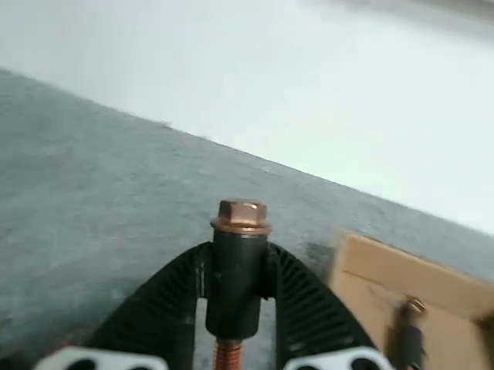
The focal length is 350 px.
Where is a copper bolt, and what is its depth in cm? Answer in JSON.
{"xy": [241, 216], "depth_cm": 11.5}
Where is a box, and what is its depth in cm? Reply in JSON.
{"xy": [373, 277], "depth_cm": 29.8}
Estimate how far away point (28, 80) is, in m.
0.494
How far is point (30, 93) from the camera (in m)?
0.461
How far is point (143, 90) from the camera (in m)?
0.466
